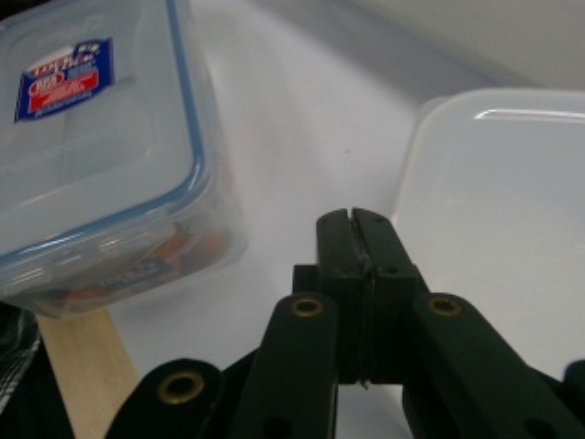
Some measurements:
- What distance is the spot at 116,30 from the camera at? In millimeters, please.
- The spot at 116,30 lies at roughly 220 mm from the camera.
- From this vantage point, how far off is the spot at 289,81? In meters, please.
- The z-distance from the camera to the spot at 289,81 is 0.272 m.
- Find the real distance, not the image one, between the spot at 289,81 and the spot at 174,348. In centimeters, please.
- The straight-line distance between the spot at 289,81 and the spot at 174,348 is 18.3 cm.
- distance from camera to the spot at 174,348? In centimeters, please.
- The estimated depth of the spot at 174,348 from the camera is 19.5 cm.
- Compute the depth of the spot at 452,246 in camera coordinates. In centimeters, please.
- In this image, the depth of the spot at 452,246 is roughly 17.7 cm.
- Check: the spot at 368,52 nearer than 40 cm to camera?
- yes
